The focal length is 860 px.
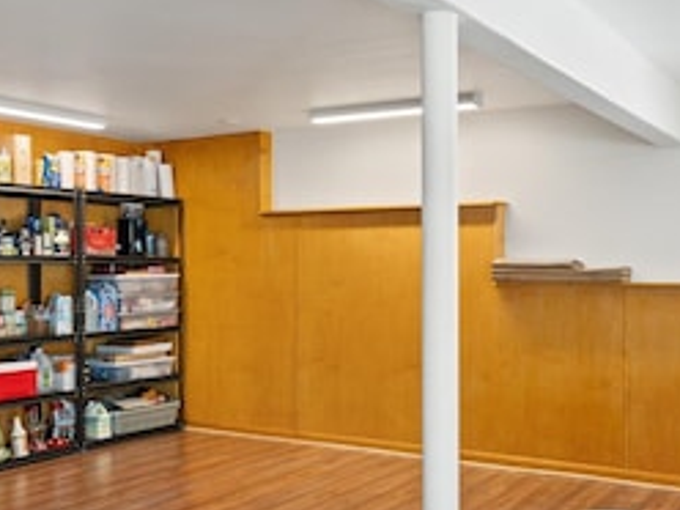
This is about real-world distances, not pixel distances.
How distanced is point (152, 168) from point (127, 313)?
1.17m

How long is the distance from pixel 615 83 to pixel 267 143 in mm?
3556

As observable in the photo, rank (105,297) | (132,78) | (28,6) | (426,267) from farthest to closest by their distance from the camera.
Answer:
(105,297) > (132,78) > (28,6) > (426,267)

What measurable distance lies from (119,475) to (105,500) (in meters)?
0.59

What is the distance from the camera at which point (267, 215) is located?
683 cm

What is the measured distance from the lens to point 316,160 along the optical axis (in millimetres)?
6651

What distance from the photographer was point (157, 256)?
722cm

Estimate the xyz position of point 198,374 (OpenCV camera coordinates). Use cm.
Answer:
(-112, 98, 726)

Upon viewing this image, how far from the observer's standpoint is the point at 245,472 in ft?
18.8

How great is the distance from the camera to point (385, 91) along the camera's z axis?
525 cm

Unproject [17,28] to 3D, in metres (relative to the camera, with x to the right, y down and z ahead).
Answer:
(-1.39, -0.99, 4.03)

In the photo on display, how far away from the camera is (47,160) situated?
253 inches

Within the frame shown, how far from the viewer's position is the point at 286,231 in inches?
266

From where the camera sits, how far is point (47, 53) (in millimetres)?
4474

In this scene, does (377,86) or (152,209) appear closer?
(377,86)

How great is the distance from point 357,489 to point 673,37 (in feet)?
10.3

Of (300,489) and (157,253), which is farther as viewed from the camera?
(157,253)

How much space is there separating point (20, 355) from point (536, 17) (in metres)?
4.90

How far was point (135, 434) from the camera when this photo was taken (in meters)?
6.92

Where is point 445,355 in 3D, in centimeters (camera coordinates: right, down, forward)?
(33, 31, 262)

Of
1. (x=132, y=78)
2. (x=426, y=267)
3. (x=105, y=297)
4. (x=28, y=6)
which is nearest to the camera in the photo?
(x=426, y=267)

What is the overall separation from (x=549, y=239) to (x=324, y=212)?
5.77ft

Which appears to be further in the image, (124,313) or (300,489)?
(124,313)
